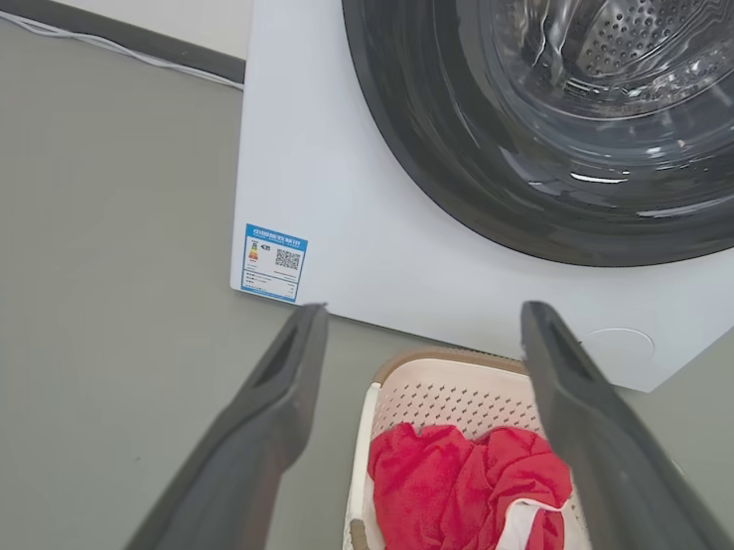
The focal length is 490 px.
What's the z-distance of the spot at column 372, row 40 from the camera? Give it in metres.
0.41
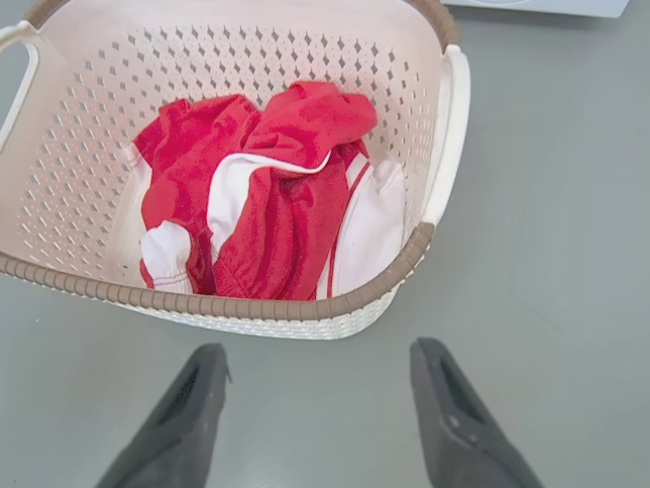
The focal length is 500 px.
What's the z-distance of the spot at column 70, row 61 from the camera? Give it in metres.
0.40
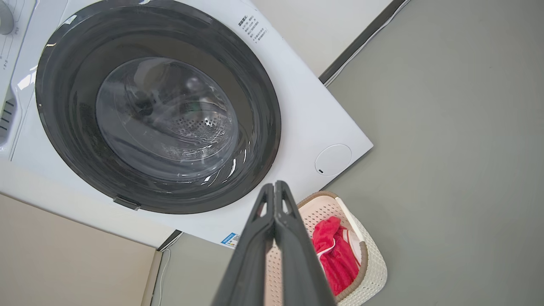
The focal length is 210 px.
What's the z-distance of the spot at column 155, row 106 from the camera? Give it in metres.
0.53
